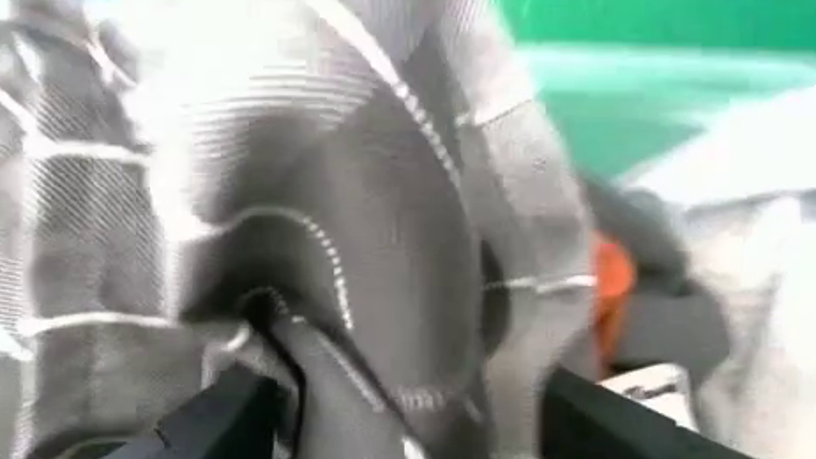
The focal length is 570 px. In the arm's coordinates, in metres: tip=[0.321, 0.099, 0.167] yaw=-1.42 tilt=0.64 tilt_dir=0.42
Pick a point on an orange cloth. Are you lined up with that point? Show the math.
Orange cloth: at (613, 269)
Spot straight below the gripper: (429, 415)
Gap right in the picture ~ 0.049 m
Gap up in the picture ~ 0.027 m
Picture right, in the arm's axes = (cos(yaw), sin(yaw)) = (cos(-1.42), sin(-1.42)) = (0.150, -0.989)
Picture up, in the arm's axes = (-sin(yaw), cos(yaw)) = (0.989, 0.150)
Move = gap right * picture right + gap up * picture up = 0.049 * (0.150, -0.989) + 0.027 * (0.989, 0.150) = (0.034, -0.044) m
Target = tip + move = (0.321, 0.099) + (0.034, -0.044) = (0.355, 0.055) m
Length of the move = sqrt(0.034**2 + (-0.044)**2) = 0.056 m
Lined up (within 0.02 m)? 0.056 >= 0.02, so no
